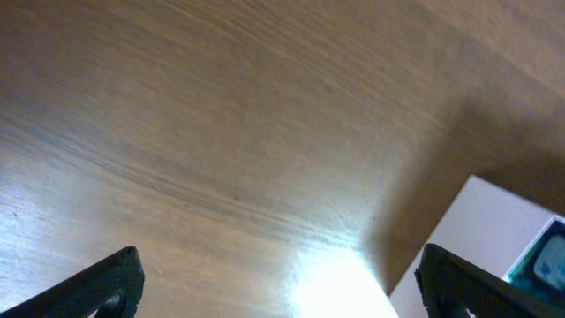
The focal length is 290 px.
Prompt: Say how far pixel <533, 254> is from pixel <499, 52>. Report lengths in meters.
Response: About 0.256m

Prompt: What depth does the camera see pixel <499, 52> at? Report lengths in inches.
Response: About 11.3in

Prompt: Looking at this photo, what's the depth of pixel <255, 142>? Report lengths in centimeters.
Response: About 28.1cm

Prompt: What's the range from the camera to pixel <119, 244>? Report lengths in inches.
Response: About 11.6in

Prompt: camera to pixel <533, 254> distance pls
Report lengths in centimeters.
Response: About 35.6cm

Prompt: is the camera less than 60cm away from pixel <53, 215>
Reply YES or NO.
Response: YES

